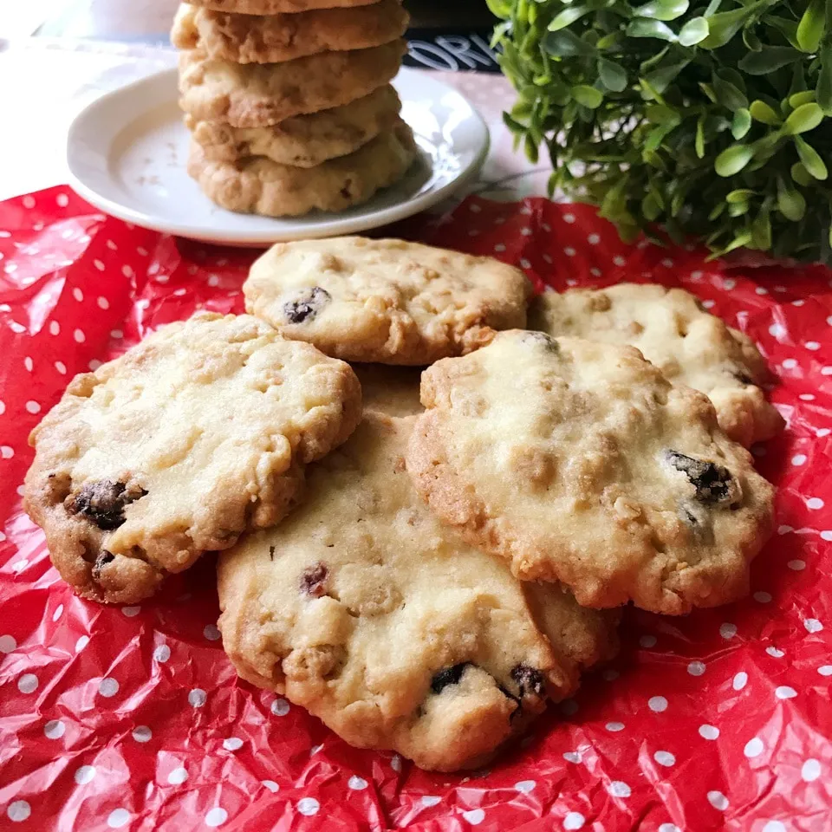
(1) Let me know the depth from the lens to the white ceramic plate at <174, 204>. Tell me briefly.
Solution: Somewhere near 41.2 centimetres.
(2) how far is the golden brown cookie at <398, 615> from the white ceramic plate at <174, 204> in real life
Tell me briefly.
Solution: Approximately 19.1 centimetres.
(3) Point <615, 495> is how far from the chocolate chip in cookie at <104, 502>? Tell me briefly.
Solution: ~11.0 centimetres
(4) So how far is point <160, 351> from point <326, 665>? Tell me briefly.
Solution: Best guess: 9.6 centimetres.
